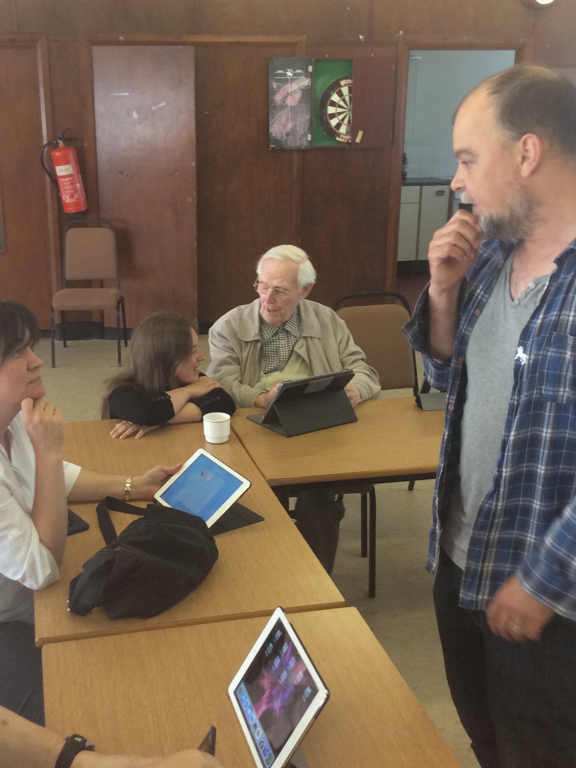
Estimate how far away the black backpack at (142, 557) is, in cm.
153.3
